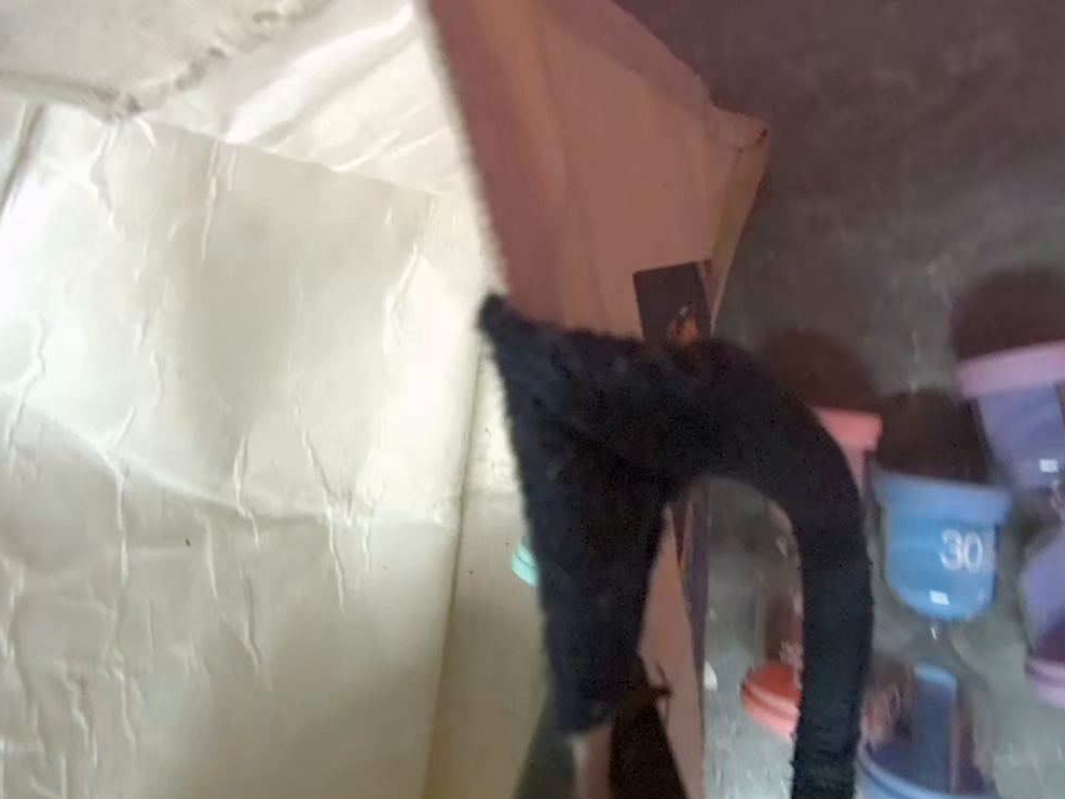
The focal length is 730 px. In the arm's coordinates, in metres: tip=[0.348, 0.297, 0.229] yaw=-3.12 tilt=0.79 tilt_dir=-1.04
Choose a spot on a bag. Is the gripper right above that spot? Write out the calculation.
Bag: at (119, 197)
Spot straight below the gripper: (831, 540)
Gap right in the picture ≈ -0.153 m
Gap up in the picture ≈ 0.093 m
Picture right, in the arm's axes = (cos(yaw), sin(yaw)) = (cos(-3.12), sin(-3.12)) = (-1.000, -0.022)
Picture up, in the arm's axes = (-sin(yaw), cos(yaw)) = (0.022, -1.000)
Move = gap right · picture right + gap up · picture up = -0.153 · (-1.000, -0.022) + 0.093 · (0.022, -1.000) = (0.155, -0.090) m
Goal = tip + move = (0.348, 0.297) + (0.155, -0.090) = (0.503, 0.207) m
Length of the move = √(0.155² + (-0.090)²) = 0.179 m
Lined up (within 0.02 m)? 0.179 ≥ 0.02, so no
